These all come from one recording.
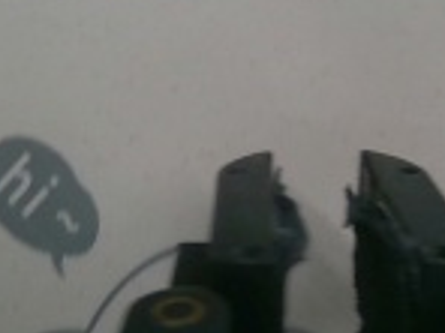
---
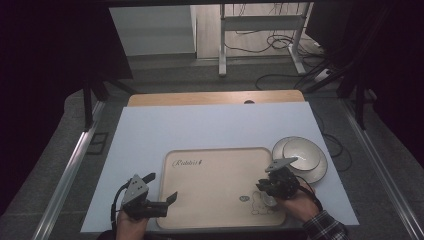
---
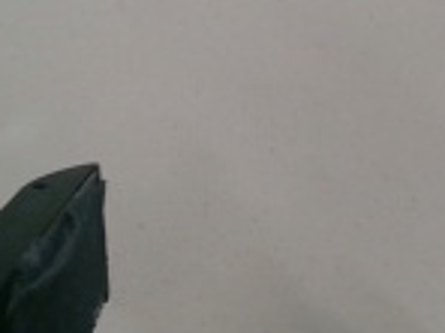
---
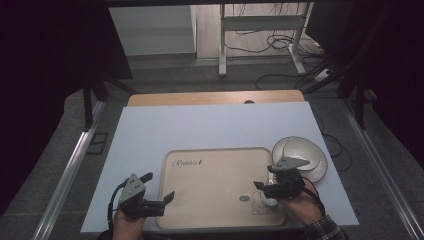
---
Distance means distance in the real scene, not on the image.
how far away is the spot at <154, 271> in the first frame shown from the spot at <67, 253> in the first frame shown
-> 1.9 centimeters
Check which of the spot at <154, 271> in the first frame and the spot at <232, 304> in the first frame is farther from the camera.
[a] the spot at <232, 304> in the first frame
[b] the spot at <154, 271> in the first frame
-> b
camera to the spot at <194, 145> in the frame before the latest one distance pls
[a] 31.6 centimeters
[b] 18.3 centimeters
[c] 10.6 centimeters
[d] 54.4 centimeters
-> b
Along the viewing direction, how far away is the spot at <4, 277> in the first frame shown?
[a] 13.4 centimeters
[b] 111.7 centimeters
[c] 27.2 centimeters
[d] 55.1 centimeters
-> a
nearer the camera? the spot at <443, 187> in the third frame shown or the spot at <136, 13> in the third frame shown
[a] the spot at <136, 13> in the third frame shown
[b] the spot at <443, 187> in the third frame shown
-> b
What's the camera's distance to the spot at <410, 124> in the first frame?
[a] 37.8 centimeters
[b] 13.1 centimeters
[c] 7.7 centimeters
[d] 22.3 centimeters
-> b
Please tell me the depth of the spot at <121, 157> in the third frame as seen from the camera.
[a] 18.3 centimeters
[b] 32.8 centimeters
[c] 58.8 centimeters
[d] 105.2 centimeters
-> a
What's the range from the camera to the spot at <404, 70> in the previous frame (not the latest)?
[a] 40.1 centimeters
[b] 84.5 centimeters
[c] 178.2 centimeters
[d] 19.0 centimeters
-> d
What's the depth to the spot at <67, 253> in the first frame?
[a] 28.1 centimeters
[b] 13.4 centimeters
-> b
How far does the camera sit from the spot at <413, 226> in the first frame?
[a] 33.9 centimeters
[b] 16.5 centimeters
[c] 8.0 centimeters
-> c
